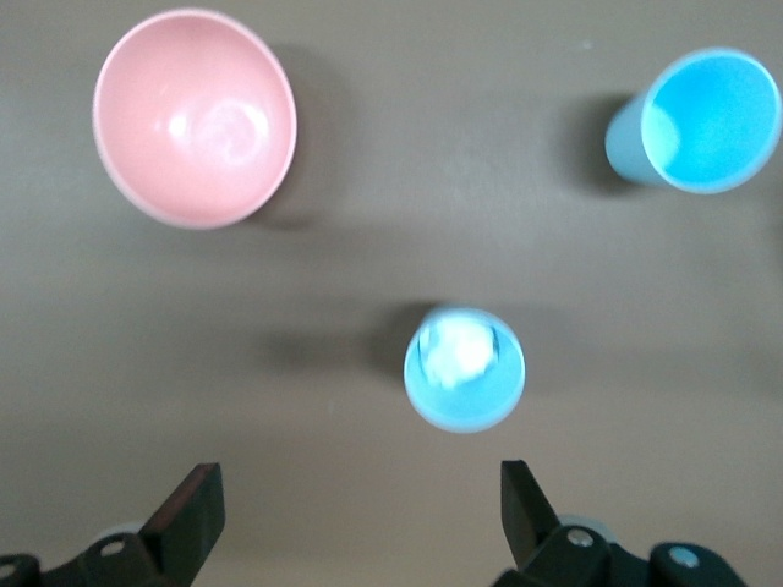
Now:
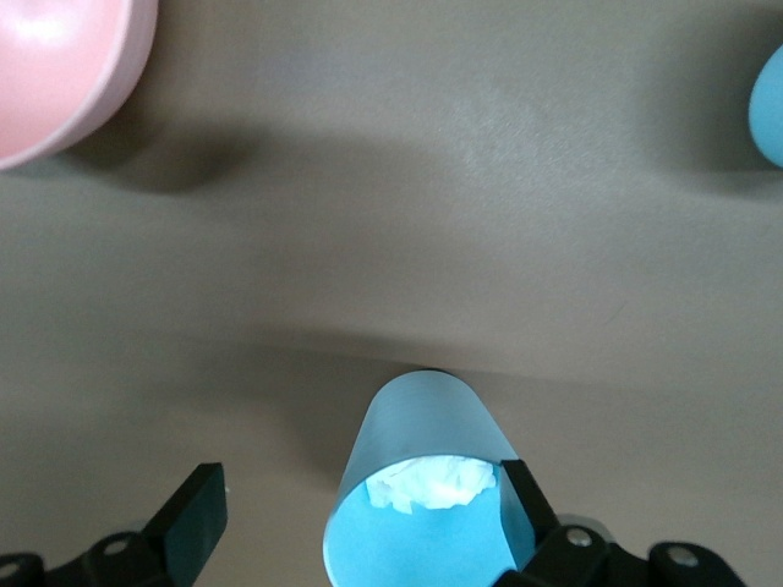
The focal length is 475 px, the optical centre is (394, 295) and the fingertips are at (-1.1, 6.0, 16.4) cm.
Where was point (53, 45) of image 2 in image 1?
[243, 169]
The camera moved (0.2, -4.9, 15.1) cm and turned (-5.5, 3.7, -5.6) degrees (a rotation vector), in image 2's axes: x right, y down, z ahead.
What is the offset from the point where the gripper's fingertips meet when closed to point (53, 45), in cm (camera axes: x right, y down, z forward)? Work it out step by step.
In image 1: (243, 169)
Lens distortion: small
With the camera's turn undone = (243, 169) rotated by (5.5, -3.7, 5.6) degrees = (219, 99)
Parallax in x = 219 - 53 = 166 px
Pixels from centre = 219 - 394 = -175 px
Depth = (focal length × move right - pixels from centre × move ahead) / parallax = (475 × 0.2 - (-175) × 15.1) / 166 = (95 - (-2642.5)) / 166 = 2737.5 / 166 = 16.5 cm
Right of the camera ≈ -12.0 cm
Down from the camera ≈ -8.8 cm
From the fingertips = (right, down, depth) - fingertips = (-12.0, -8.8, 16.5) - (-1.1, 6.0, 16.4) = (-10.9, -14.8, 0.1) cm
Between the fingers? no
